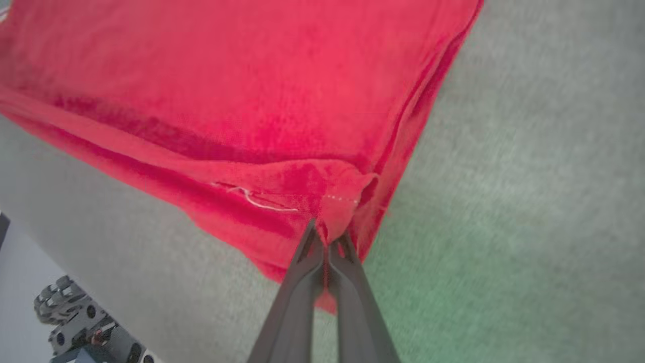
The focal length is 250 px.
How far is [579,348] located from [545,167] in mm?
74

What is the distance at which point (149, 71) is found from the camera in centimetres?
15.6

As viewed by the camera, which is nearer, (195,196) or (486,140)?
(486,140)

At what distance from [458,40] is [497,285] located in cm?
11.0

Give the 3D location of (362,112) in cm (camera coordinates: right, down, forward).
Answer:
(2.0, -3.3, 11.9)

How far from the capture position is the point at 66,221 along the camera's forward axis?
0.182m

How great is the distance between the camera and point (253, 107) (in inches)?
5.35

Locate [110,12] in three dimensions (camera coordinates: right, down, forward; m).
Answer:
(-0.150, -0.120, 0.168)

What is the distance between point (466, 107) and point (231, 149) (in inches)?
4.69

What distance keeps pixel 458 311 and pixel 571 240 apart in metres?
0.054

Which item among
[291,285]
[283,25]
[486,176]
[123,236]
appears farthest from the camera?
[123,236]

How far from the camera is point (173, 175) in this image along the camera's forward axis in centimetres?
14.3

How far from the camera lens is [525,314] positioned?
9.9 cm

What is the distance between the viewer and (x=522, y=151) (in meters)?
0.104

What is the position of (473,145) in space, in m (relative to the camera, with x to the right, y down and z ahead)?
(0.067, -0.016, 0.108)

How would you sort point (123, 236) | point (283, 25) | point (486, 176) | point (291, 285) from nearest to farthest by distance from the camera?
point (291, 285) → point (486, 176) → point (283, 25) → point (123, 236)

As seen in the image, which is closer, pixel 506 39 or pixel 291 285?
pixel 291 285

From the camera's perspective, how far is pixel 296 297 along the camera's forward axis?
6.4 centimetres

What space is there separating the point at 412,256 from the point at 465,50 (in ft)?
0.319

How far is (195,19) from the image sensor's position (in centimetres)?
14.7

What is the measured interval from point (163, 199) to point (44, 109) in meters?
0.134

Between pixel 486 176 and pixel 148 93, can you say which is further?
pixel 148 93

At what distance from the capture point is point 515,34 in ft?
0.354
